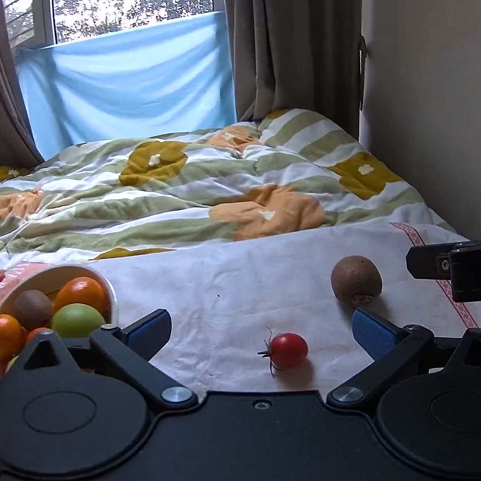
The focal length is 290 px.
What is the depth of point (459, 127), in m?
0.716
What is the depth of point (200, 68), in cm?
122.4
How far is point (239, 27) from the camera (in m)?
0.944
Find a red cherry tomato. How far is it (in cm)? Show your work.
Pixel: (286, 350)
Edge pixels: (262, 357), (307, 343)
Span in the image = √((307 - 262)² + (357 - 343)²) = 47 px
Real span ≈ 4.0 cm
Distance from the camera = focal length × real span / span in the image = 290 × 4.0 / 47 = 24.7 cm
